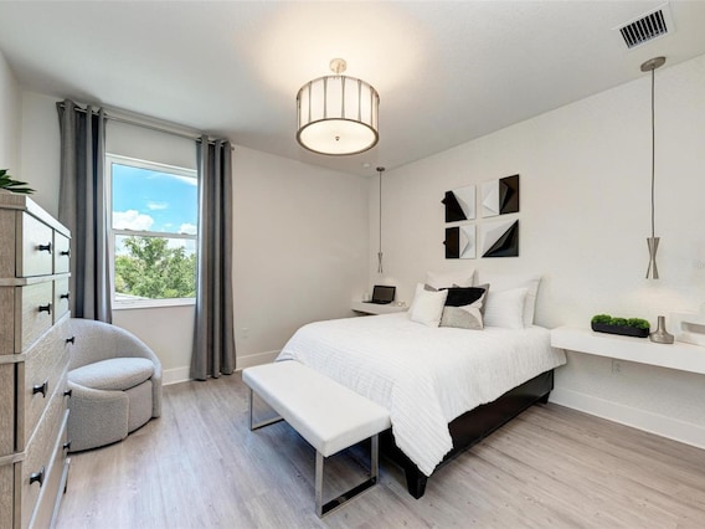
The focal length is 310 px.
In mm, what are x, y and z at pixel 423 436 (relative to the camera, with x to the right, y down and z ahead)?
(369, 896, 1646)

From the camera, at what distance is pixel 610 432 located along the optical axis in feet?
7.99

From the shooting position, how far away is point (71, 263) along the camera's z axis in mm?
2505

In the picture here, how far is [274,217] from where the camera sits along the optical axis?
3935mm

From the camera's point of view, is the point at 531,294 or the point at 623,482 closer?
the point at 623,482

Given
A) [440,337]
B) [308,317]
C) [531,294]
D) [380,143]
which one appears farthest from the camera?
[308,317]

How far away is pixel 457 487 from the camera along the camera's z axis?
5.85 ft

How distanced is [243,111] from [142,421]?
272 centimetres

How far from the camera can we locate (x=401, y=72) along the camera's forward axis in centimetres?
233

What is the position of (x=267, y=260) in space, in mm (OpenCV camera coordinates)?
(-1070, -56, 3869)

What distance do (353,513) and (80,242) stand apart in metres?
2.91

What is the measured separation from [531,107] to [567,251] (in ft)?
4.41

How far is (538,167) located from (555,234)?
0.67 meters

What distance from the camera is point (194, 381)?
3.22 meters

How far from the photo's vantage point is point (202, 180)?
325cm

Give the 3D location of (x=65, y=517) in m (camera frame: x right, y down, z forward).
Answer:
(-1.38, 1.21, 1.45)

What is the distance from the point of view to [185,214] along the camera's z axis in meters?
3.38

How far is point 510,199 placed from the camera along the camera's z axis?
3.25 metres

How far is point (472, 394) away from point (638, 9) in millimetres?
2430

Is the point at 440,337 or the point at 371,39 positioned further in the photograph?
the point at 440,337

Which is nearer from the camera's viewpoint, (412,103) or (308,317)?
(412,103)

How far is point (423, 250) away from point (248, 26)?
9.87 ft

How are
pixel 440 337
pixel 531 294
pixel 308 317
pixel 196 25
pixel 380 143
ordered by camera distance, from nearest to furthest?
1. pixel 196 25
2. pixel 440 337
3. pixel 531 294
4. pixel 380 143
5. pixel 308 317
